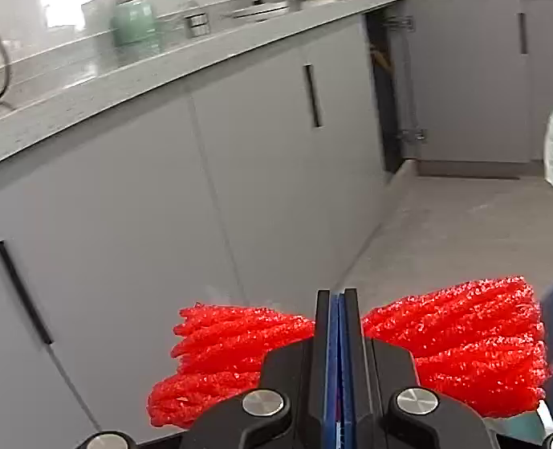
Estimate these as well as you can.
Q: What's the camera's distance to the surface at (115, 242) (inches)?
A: Approximately 26.6 in.
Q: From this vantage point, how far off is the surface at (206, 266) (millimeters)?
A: About 856 mm.
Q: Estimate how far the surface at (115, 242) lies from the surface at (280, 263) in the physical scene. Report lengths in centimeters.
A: Best guess: 46.8 cm.
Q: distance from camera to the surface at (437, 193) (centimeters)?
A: It's roughly 183.0 cm from the lens.
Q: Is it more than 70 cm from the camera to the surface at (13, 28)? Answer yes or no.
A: yes
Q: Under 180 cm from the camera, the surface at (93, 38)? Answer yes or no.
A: yes
